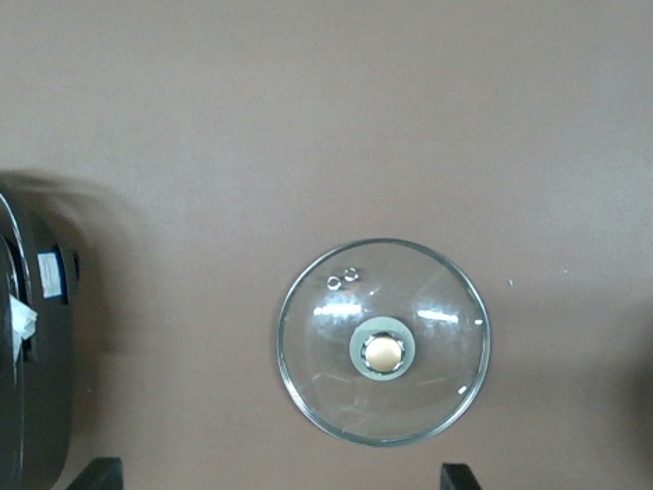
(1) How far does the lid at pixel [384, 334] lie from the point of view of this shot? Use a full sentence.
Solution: Seen from the camera, the lid at pixel [384, 334] lies at a depth of 592 millimetres.
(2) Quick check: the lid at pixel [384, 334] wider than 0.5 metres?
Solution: Nope
